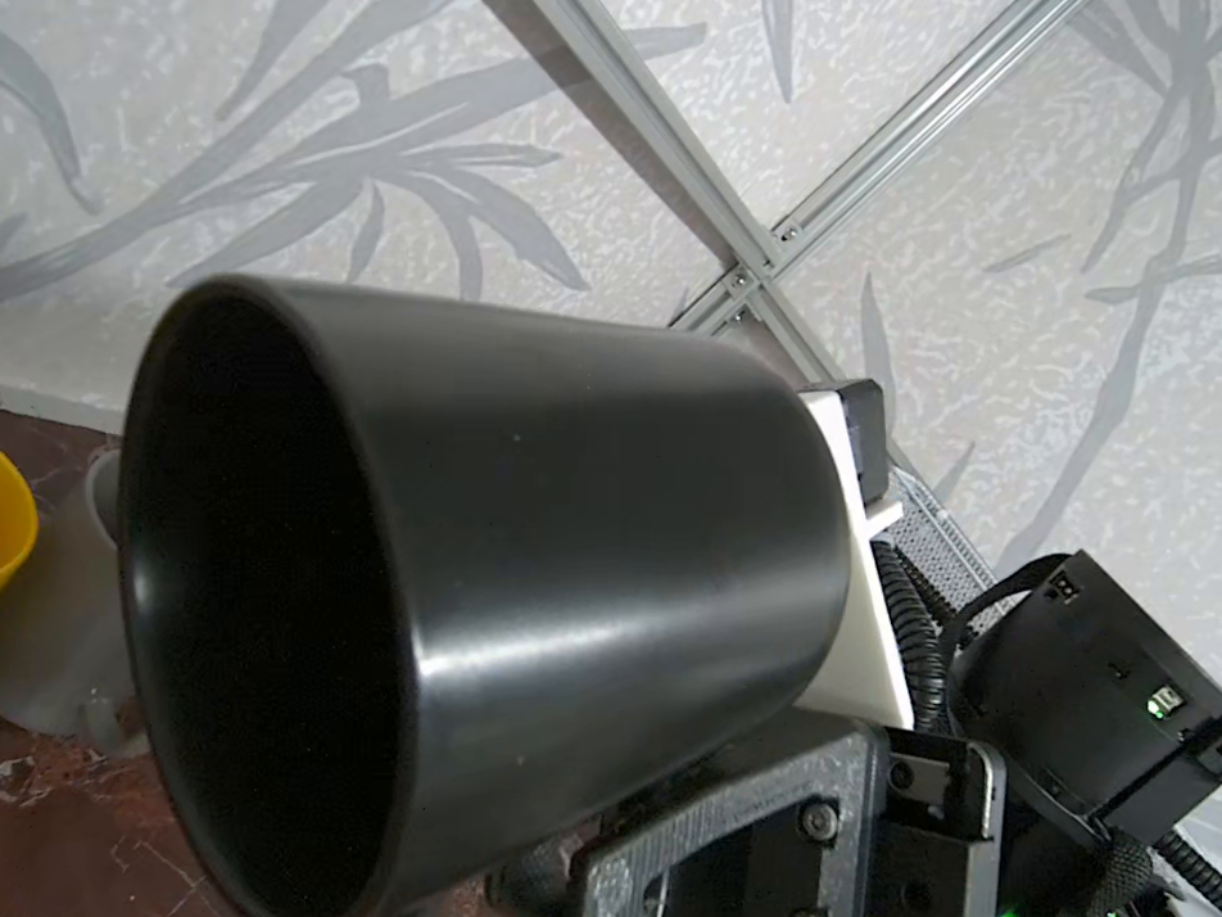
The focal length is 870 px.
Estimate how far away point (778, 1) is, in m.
0.644
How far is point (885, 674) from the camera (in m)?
0.190
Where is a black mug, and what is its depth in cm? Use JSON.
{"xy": [485, 533], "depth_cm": 9.8}
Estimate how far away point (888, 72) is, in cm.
77.7
